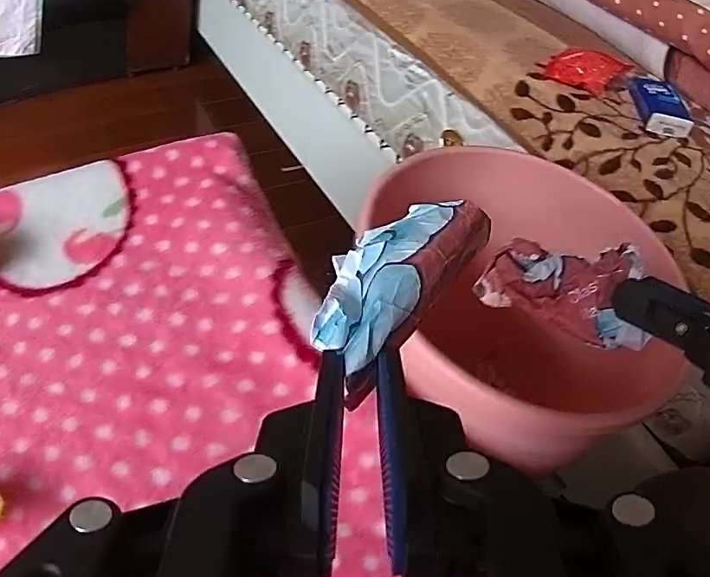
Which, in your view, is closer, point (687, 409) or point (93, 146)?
point (687, 409)

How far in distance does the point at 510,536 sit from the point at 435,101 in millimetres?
630

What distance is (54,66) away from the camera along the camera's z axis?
1.105 meters

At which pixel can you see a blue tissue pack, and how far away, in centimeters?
[660, 106], 47.1 centimeters

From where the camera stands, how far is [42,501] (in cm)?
19.7

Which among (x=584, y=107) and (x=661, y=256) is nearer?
(x=661, y=256)

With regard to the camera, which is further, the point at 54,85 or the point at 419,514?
the point at 54,85

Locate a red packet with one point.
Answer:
(577, 71)

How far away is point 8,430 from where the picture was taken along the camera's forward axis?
0.212 m

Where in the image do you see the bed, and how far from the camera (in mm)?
(538,52), 567 mm

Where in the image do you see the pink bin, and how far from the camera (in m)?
[547, 429], 0.236 m

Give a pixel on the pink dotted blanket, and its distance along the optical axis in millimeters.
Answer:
(64,364), 243 millimeters

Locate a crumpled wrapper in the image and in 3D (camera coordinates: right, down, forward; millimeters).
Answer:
(396, 290), at (10, 1, 135)

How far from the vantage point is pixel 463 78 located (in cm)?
56.3

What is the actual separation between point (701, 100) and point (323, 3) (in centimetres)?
58.5

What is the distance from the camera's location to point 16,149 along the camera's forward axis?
104.3cm

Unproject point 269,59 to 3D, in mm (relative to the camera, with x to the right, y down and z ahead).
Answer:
(-173, -453, 986)

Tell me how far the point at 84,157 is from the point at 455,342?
3.174ft

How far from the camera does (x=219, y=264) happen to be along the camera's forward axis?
0.297m

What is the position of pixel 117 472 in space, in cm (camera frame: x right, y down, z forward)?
(-10.7, 8.5, 21.5)

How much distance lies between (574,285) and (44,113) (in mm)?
1341

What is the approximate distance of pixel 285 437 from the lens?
9.7 cm

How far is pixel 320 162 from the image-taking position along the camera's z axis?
3.078ft
